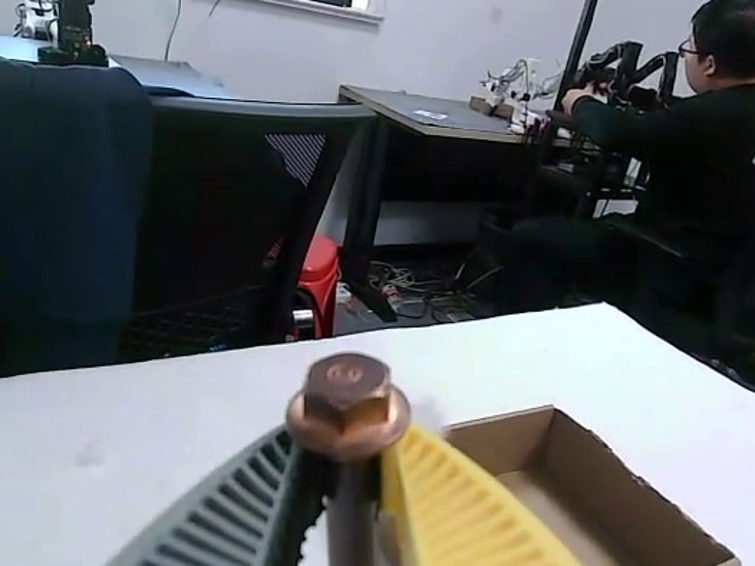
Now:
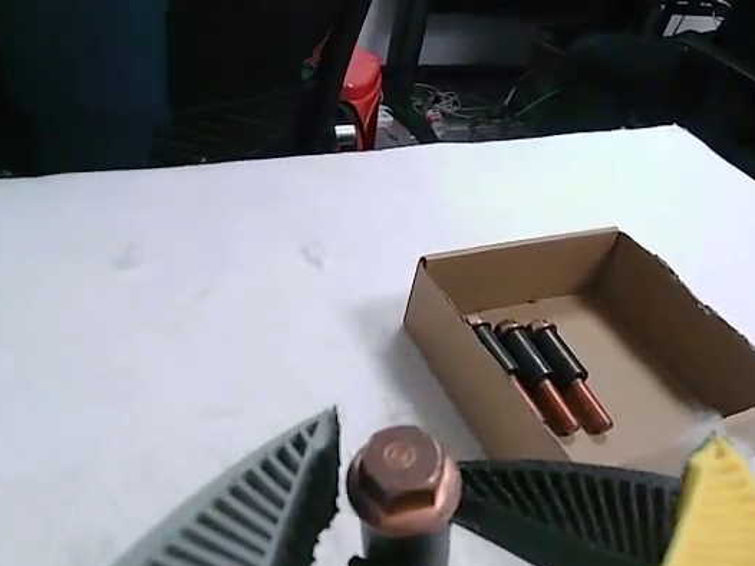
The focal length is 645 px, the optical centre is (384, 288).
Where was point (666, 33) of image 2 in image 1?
[595, 215]
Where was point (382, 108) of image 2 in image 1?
[340, 285]
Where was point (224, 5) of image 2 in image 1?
[192, 214]
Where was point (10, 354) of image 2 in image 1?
out of view
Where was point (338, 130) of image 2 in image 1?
[296, 314]
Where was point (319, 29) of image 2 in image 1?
[278, 230]
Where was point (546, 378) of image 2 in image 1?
hidden
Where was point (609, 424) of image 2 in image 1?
out of view
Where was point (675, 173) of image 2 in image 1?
[606, 347]
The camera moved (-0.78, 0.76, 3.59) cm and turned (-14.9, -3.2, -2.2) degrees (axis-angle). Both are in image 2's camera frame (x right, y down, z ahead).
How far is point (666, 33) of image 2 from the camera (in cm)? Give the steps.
Same point in image 1: (595, 215)
Lens distortion: small
Corrected for the turn = (595, 215) rotated by (14.9, 3.2, 2.2) degrees = (658, 42)
Disparity in y = 42 - 33 = 9 px, too small to triangulate
Depth by eye ~ 170.9 cm
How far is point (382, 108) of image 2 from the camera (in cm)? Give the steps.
Same point in image 1: (340, 285)
Lens distortion: small
Corrected for the turn = (340, 285) rotated by (14.9, 3.2, 2.2) degrees = (379, 112)
Disparity in y = 112 - 108 = 4 px, too small to triangulate
Depth by eye ~ 216.1 cm
